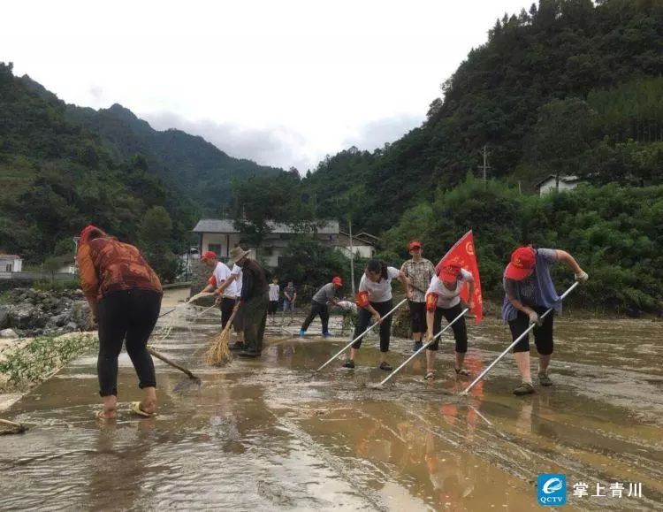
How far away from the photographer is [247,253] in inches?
301

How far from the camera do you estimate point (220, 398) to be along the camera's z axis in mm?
4594

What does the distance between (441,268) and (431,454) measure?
372 centimetres

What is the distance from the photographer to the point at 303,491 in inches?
99.0

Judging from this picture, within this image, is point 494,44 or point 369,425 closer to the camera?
point 369,425

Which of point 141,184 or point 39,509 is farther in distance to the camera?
point 141,184

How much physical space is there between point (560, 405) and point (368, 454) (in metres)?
2.26

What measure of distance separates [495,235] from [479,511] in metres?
27.3

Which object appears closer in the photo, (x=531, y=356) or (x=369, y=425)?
(x=369, y=425)

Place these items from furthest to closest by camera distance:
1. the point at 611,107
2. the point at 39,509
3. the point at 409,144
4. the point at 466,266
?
the point at 409,144
the point at 611,107
the point at 466,266
the point at 39,509

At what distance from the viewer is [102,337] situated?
3766 mm

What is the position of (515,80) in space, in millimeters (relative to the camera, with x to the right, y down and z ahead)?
(24185, -23083, 67188)

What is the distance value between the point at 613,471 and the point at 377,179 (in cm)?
6767

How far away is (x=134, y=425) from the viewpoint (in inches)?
144

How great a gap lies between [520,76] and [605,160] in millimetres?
32710

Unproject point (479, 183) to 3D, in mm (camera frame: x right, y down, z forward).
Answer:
(8739, -4278, 30219)

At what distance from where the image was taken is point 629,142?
40719 millimetres

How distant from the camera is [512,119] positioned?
60781mm

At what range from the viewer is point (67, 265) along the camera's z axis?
47.0 meters

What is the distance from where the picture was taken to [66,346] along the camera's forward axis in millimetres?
7762

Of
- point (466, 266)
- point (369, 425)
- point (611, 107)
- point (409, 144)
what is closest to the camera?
point (369, 425)

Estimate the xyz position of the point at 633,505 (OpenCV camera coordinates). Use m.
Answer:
(1.40, 1.15, 2.37)

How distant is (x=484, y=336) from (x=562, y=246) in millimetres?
18780
